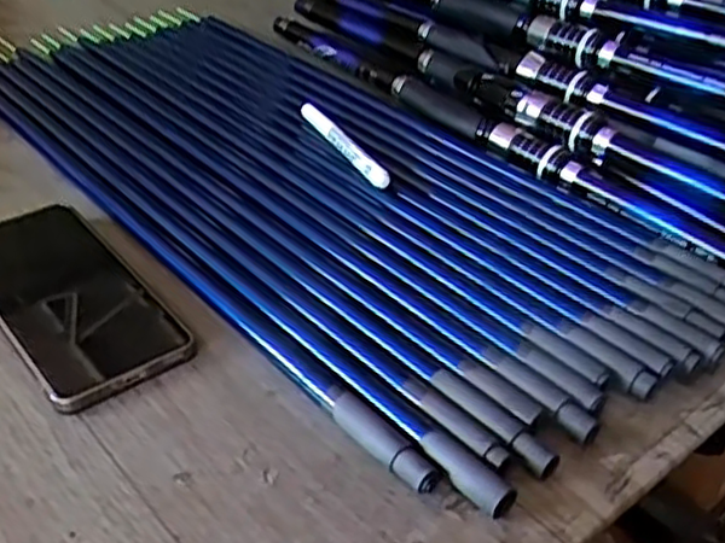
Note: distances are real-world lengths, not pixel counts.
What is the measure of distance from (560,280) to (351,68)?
32.0 cm

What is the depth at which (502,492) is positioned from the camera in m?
0.340

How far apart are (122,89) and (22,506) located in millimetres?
411

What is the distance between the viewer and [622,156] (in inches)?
21.80

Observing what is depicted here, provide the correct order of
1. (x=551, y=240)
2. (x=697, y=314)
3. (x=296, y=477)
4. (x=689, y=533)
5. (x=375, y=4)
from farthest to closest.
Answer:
(x=689, y=533) → (x=375, y=4) → (x=551, y=240) → (x=697, y=314) → (x=296, y=477)

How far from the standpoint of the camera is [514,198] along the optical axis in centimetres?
54.7

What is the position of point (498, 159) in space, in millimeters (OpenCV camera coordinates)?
(97, -80, 584)

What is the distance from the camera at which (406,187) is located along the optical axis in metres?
0.548

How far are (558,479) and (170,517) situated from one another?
170mm

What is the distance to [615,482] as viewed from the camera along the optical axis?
36.7 cm

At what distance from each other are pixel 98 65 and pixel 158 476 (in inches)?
18.22

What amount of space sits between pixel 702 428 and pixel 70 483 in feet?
0.966

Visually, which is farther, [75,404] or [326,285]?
[326,285]

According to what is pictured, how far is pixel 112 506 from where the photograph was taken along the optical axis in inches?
13.43

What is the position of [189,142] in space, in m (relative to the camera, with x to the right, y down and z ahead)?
(-0.125, -0.093, 0.585)

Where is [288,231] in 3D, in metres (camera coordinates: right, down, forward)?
(-0.045, -0.025, 0.495)

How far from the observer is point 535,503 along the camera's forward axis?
35.5cm

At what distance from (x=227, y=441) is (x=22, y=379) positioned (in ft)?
0.366

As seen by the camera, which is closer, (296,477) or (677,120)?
(296,477)

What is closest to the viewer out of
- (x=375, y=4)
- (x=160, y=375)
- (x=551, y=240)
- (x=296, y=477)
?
(x=296, y=477)

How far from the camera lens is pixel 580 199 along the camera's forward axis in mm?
549

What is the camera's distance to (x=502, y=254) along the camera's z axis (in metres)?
0.494

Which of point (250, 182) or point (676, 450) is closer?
point (676, 450)
